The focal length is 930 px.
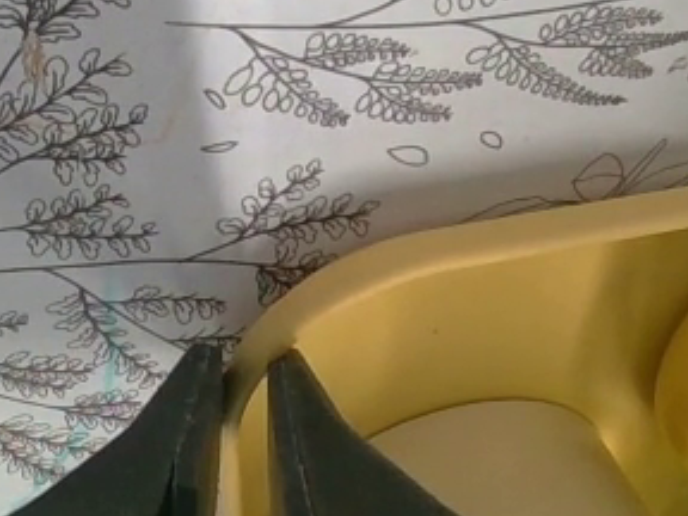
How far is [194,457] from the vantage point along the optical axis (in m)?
0.099

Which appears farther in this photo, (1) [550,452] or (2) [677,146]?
(1) [550,452]

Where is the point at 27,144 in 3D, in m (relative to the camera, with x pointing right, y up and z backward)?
(-0.042, 0.015, -0.120)

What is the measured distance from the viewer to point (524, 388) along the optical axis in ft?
0.602

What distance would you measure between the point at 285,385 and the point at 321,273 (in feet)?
0.092

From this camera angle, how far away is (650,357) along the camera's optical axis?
0.186 metres

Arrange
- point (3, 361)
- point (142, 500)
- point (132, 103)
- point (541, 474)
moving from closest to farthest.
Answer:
point (142, 500) < point (132, 103) < point (3, 361) < point (541, 474)

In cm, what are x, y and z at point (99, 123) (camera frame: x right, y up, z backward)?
(-3.3, 1.8, -12.1)

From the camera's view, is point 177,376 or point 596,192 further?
point 596,192

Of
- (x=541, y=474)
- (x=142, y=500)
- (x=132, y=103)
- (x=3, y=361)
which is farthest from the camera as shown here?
(x=541, y=474)

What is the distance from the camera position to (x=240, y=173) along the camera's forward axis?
0.133 m

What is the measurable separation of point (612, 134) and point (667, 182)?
1.8 centimetres

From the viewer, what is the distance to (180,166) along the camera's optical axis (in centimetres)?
12.9

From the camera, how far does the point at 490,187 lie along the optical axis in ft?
0.492

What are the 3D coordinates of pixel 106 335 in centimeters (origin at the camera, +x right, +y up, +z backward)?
(-3.8, -1.2, -14.7)

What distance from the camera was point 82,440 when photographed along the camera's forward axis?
0.162 meters

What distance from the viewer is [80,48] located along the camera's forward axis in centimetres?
11.3

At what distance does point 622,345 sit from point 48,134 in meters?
0.115

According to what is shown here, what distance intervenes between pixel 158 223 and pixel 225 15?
3.4 cm

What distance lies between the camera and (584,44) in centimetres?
13.6

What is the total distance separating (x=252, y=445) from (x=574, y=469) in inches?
2.45

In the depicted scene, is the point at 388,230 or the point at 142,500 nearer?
the point at 142,500

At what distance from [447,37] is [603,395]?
0.304 ft
